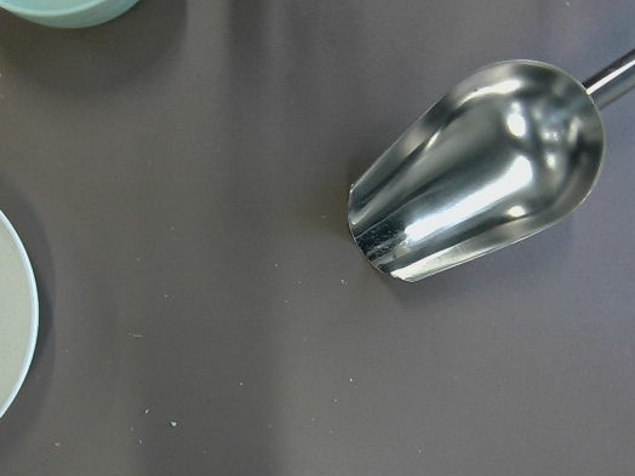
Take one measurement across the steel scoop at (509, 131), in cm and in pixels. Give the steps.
True size ≈ 9.6 cm
Opposite edges: (472, 75), (565, 214)
Size in pixels = √((565 − 472)² + (214 − 75)²) = 167 px
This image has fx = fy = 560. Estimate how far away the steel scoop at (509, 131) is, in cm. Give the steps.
Depth = focal length × true size / size in pixels = 560 × 9.6 / 167 = 32.2 cm
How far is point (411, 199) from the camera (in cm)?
33.6
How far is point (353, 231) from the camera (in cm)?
35.2
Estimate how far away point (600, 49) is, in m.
0.349
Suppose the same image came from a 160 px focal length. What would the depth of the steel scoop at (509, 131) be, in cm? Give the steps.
Depth = focal length × true size / size in pixels = 160 × 9.6 / 167 = 9.2 cm
